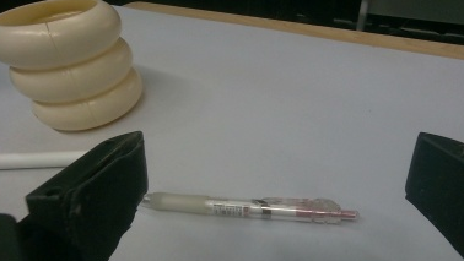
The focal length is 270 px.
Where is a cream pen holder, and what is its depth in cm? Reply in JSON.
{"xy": [54, 38], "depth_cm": 19.7}
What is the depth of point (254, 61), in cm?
34.2
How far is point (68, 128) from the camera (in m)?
0.244
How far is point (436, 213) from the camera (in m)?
0.073
